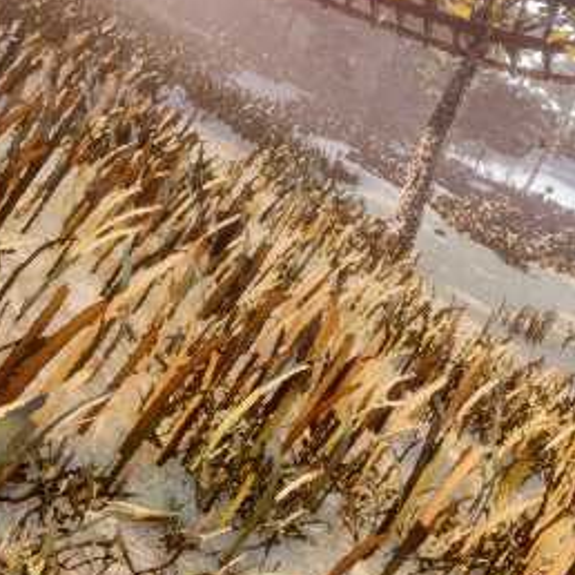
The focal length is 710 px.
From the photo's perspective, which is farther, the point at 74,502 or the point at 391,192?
the point at 391,192

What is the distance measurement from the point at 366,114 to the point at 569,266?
39.3m

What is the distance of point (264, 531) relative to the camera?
512 centimetres

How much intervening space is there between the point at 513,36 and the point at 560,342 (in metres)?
10.6

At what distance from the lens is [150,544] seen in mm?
4342

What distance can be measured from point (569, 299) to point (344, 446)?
2806 centimetres

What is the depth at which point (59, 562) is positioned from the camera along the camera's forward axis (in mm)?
3806

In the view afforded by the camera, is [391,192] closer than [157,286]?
No

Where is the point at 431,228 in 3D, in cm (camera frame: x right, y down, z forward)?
(645, -272, 3101)

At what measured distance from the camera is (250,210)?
1054cm

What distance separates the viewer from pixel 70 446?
15.2 ft

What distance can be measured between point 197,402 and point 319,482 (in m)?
1.20

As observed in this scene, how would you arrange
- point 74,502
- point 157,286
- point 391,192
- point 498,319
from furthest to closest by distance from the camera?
point 391,192 → point 498,319 → point 157,286 → point 74,502

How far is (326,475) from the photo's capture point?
18.0 ft

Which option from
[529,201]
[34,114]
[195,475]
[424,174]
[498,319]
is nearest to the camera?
[195,475]

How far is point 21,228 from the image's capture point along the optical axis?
22.6ft

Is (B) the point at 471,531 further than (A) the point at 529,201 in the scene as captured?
No

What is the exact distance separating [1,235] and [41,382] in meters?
2.00

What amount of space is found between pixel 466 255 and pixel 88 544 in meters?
26.5

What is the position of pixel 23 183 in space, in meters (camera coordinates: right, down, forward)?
(-1.96, -0.85, 5.75)

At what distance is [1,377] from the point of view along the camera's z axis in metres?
4.16

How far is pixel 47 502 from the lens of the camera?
3723mm

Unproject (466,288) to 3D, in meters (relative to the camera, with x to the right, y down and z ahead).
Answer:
(6.17, -0.07, 23.97)
